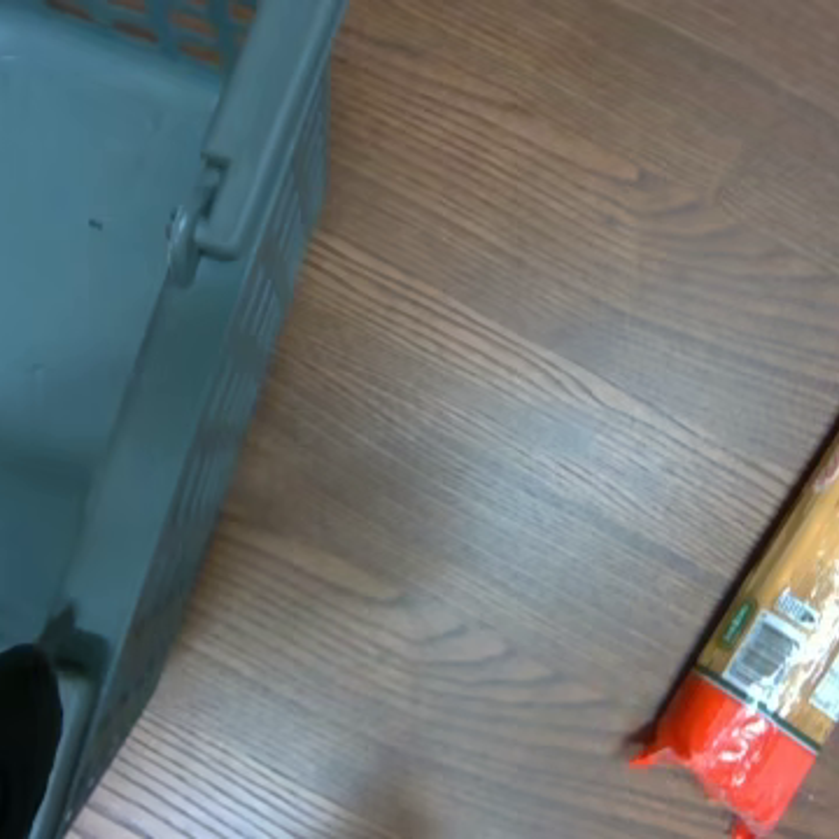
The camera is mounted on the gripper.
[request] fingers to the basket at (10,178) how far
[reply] 17.0 inches
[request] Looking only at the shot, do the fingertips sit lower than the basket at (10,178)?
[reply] yes
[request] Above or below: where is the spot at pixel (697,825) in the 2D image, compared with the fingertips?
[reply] below
